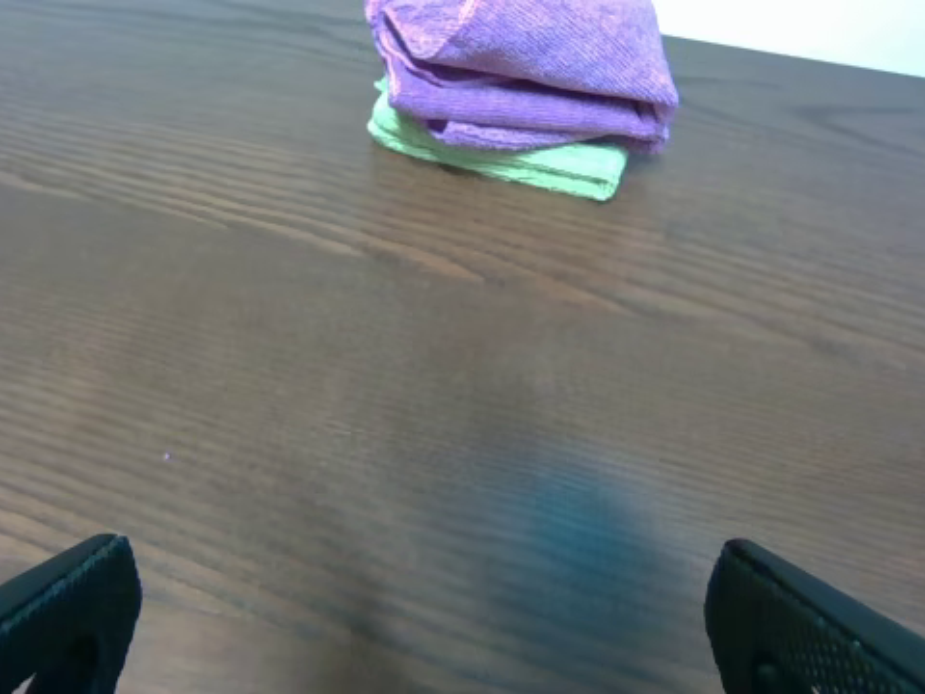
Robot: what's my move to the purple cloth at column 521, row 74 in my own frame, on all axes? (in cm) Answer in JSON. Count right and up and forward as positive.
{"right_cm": 5.1, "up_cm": 5.8, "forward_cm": 26.4}
